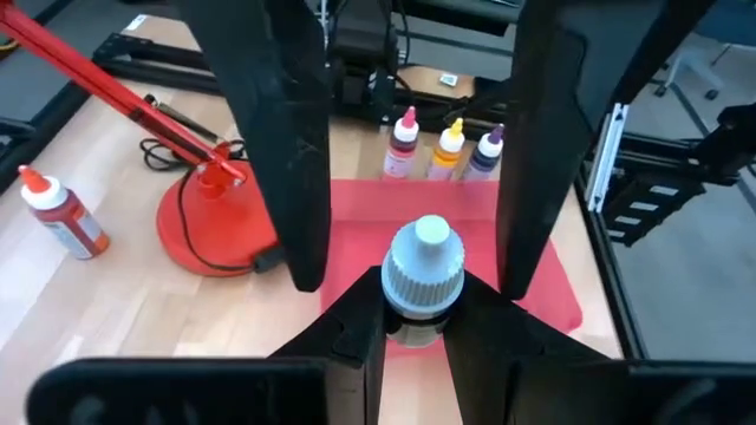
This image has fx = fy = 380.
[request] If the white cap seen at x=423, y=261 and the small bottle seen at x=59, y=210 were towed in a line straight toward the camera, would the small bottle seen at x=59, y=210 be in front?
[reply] no
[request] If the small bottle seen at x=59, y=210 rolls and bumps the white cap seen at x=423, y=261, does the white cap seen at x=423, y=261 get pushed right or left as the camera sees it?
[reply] right
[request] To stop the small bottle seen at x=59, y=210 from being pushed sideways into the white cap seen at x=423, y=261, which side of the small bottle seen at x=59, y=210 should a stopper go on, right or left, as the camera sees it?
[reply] right
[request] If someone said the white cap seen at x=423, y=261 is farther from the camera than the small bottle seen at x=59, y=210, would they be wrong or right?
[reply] wrong
